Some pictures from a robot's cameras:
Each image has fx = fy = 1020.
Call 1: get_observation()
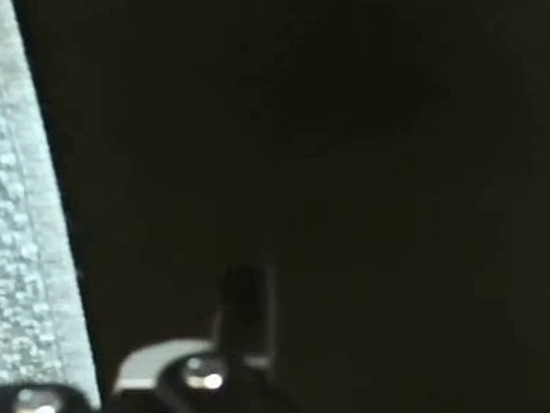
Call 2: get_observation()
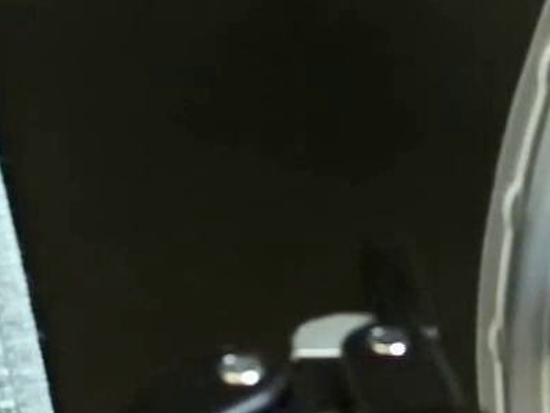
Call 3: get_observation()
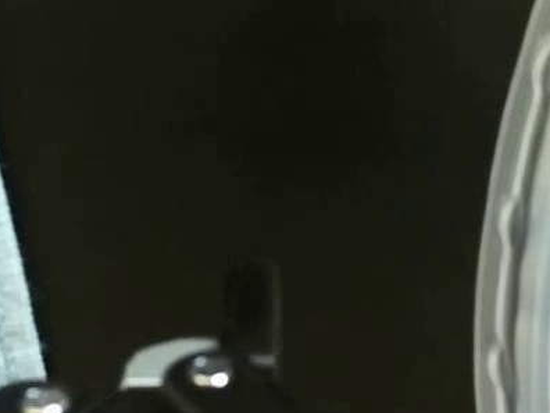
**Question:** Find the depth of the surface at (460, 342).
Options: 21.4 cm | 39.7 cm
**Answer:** 21.4 cm

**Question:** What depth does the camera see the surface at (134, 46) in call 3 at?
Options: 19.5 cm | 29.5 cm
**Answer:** 19.5 cm

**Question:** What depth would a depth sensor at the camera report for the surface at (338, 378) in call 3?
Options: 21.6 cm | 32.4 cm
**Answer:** 21.6 cm

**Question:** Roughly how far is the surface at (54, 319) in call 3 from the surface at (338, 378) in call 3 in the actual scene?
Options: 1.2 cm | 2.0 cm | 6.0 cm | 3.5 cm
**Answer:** 6.0 cm

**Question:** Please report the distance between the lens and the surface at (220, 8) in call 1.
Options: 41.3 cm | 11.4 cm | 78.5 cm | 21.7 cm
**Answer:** 21.7 cm

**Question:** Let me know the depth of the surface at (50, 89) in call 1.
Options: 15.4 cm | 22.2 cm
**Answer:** 22.2 cm

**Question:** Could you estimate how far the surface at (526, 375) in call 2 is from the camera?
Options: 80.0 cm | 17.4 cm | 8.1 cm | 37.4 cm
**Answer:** 17.4 cm

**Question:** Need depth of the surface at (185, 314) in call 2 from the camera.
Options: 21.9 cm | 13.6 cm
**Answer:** 21.9 cm

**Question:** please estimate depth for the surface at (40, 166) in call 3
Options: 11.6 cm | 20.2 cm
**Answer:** 20.2 cm

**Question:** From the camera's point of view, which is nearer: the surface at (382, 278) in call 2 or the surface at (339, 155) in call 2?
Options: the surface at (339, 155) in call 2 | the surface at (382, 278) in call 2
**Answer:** the surface at (382, 278) in call 2

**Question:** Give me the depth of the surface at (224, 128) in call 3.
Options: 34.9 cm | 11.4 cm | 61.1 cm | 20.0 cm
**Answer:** 20.0 cm

